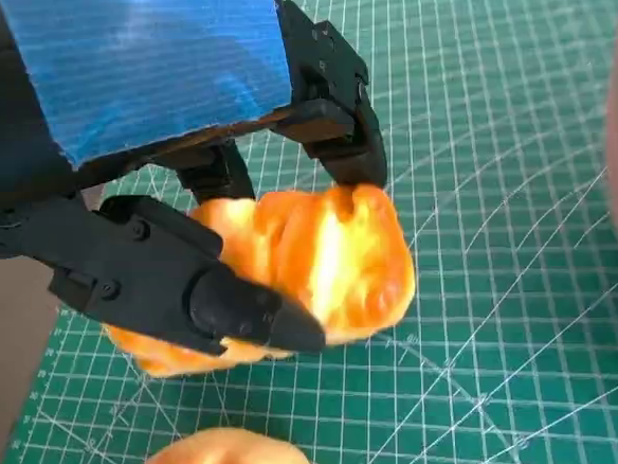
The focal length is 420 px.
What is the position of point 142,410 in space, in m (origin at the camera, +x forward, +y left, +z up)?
(0.175, 0.071, -0.076)

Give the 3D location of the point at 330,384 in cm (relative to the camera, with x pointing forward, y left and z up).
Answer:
(16.4, -0.8, -6.0)

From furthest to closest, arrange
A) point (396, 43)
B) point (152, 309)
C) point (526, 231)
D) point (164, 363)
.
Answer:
1. point (396, 43)
2. point (526, 231)
3. point (164, 363)
4. point (152, 309)

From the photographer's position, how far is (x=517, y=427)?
0.14 metres

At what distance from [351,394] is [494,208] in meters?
0.10

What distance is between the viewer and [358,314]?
0.13m

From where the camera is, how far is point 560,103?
206 millimetres

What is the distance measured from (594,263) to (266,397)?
0.461 feet

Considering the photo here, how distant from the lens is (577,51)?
0.22 meters

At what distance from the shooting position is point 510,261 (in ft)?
0.56

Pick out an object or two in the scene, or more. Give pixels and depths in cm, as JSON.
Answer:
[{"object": "long bread loaf", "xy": [313, 269], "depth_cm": 13.0}]

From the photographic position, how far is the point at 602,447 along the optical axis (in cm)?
13.5

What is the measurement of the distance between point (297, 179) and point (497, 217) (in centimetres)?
9.8

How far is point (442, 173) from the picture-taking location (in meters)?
0.20

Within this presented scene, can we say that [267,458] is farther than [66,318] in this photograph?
No

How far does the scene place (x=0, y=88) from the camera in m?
0.05

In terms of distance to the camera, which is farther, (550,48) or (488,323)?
(550,48)

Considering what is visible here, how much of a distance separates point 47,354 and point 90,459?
5.9cm
